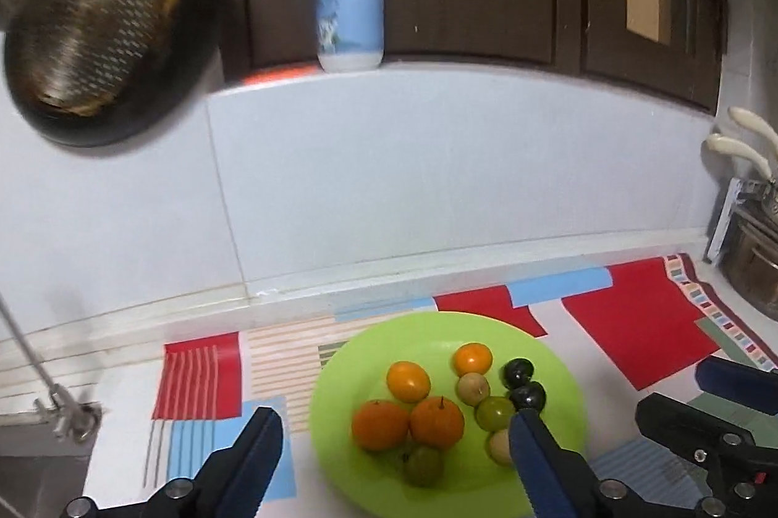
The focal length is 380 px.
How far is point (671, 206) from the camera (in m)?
0.44
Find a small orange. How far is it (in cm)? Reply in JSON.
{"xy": [473, 357], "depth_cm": 31.0}
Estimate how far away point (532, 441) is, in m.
0.10
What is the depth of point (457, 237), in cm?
38.8
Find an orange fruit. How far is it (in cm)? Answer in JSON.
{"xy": [408, 381], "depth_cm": 29.2}
